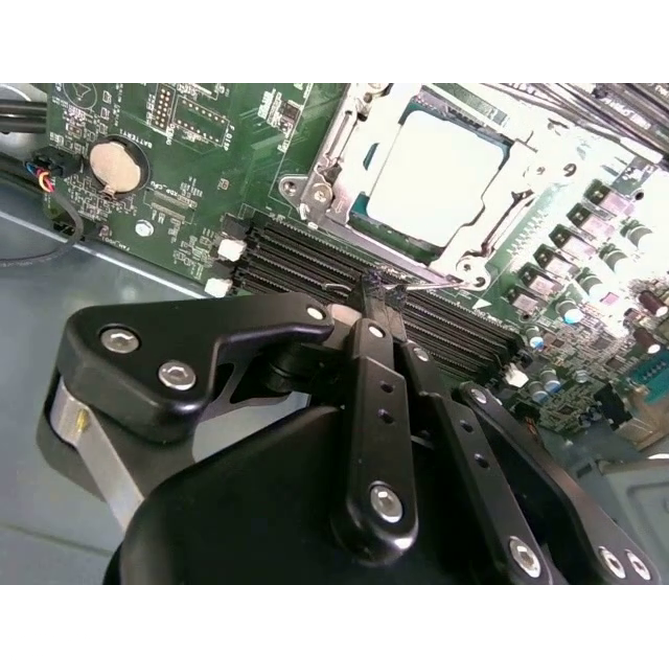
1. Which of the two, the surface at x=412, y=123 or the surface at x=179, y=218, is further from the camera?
the surface at x=179, y=218
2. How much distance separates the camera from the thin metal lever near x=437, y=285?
19.1 centimeters
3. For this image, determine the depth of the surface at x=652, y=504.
17.4 centimeters
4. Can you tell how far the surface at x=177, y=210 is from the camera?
17.9 centimeters
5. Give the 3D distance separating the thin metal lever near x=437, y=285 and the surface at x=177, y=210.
12.0 centimeters
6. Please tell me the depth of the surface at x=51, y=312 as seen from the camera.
15.4 centimeters
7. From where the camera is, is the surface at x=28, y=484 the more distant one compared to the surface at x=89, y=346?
yes
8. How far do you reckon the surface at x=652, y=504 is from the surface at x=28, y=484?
22.9 centimeters
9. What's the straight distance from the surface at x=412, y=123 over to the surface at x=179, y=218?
10.5 centimeters
